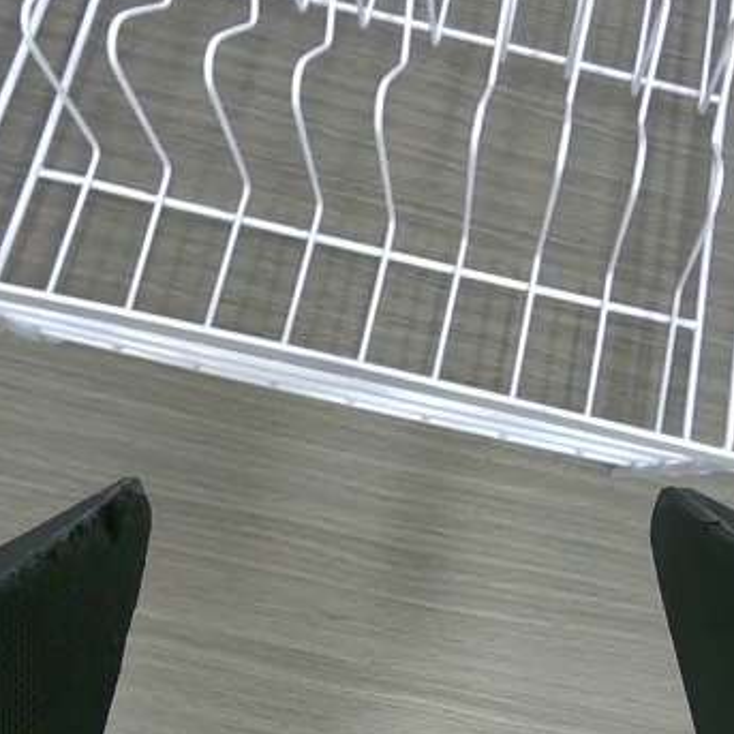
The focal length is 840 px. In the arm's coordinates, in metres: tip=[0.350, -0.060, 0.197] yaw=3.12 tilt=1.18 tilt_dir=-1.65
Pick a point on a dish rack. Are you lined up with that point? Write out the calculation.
Dish rack: at (491, 163)
Going straight down, the gripper lands at: (349, 591)
Error right in the picture ≈ 0.059 m
Error up in the picture ≈ 0.186 m
Picture right, in the arm's axes = (cos(yaw), sin(yaw)) = (cos(3.12), sin(3.12)) = (-1.000, 0.022)
Picture up, in the arm's axes = (-sin(yaw), cos(yaw)) = (-0.022, -1.000)
Move = error right · picture right + error up · picture up = 0.059 · (-1.000, 0.022) + 0.186 · (-0.022, -1.000) = (-0.063, -0.185) m
New position = tip + move = (0.350, -0.060) + (-0.063, -0.185) = (0.287, -0.245) m
Distance to move = √((-0.063)² + (-0.185)²) = 0.195 m
Lined up (within 0.02 m)? 0.195 ≥ 0.02, so no
